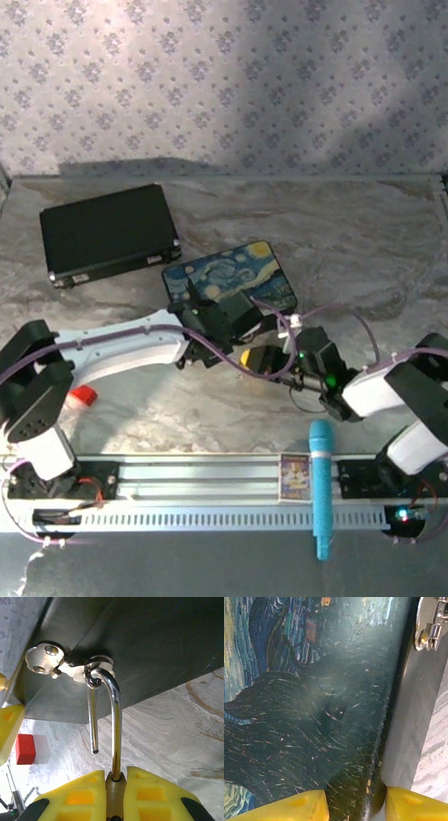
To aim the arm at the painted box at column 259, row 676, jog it 3.5 cm to the left and 3.9 cm up.
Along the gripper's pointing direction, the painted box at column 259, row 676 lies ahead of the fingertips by 2.2 cm.
